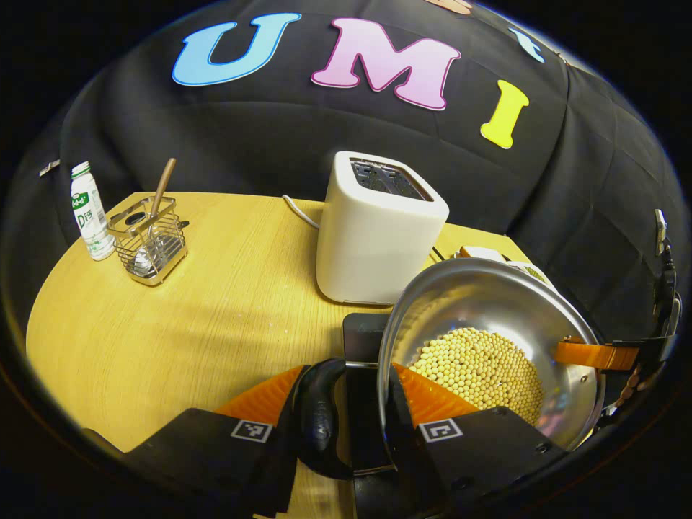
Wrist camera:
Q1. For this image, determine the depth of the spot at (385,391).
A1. 9.9 cm

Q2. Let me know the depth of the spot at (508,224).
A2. 77.8 cm

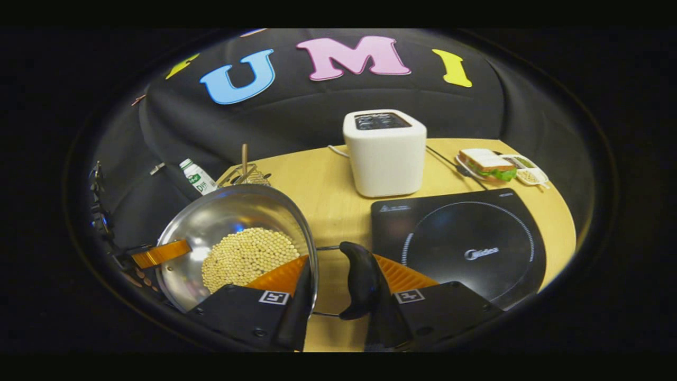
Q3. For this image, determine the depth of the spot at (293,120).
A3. 51.6 cm

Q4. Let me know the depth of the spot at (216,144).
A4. 53.1 cm

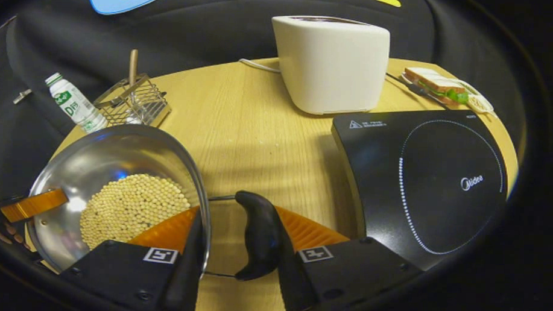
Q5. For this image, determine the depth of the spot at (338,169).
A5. 20.5 cm

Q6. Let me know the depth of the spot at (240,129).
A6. 25.6 cm

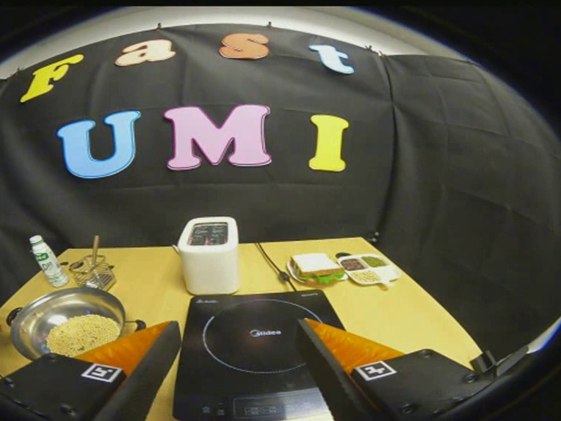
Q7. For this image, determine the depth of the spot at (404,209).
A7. 87.0 cm

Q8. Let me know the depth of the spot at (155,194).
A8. 68.2 cm

